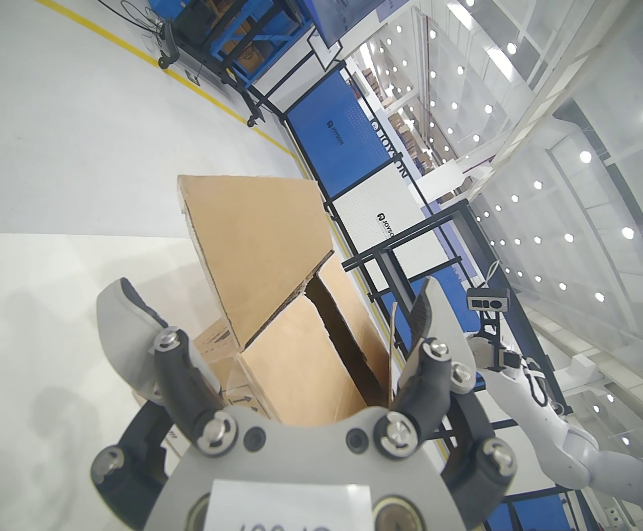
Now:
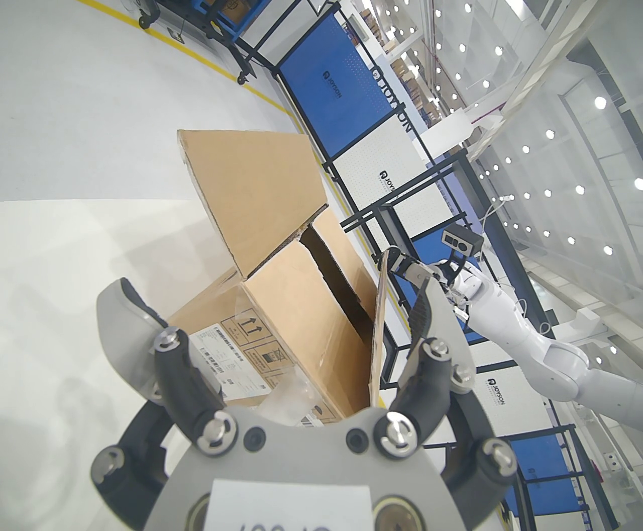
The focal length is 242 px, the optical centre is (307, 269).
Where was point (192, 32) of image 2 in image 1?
[208, 77]
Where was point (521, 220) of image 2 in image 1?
[513, 265]
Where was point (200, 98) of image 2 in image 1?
[209, 136]
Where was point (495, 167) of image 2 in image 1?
[486, 213]
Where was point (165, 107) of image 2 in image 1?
[175, 142]
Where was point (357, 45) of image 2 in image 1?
[359, 99]
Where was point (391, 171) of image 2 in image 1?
[388, 213]
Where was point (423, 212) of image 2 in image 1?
[419, 255]
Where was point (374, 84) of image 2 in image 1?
[374, 134]
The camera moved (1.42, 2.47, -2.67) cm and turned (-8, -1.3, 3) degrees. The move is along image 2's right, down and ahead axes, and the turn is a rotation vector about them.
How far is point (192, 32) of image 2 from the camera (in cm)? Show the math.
Match in image 1: (208, 77)
Lens distortion: too large to triangulate
Depth ≈ 198.3 cm
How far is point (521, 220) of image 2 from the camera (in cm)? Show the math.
Match in image 1: (513, 265)
Lens distortion: too large to triangulate
Depth ≈ 550.6 cm
